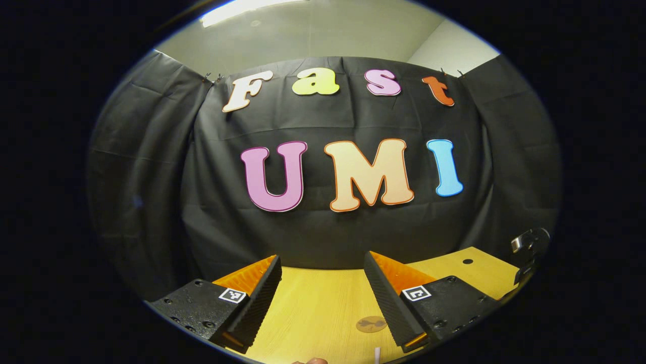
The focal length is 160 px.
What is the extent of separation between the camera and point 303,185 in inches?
23.57

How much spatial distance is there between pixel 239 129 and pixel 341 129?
44.3 centimetres

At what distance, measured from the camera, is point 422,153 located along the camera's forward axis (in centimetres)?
57.6

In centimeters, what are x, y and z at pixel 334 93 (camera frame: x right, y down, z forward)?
(5.2, -45.0, 59.3)

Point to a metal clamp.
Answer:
(528, 245)

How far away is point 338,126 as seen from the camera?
58.7 centimetres

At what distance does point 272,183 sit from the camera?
24.06 inches

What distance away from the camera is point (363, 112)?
1.944ft

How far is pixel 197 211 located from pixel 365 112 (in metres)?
0.853

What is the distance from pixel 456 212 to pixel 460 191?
108 mm

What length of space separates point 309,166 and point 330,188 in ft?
0.398

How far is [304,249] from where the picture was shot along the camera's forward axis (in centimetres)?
60.4

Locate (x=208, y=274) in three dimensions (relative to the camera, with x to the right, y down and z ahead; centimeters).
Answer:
(-62.6, 55.2, 58.2)

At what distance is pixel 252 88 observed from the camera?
60.6cm

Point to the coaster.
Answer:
[370, 323]

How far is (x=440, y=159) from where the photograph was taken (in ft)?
1.819
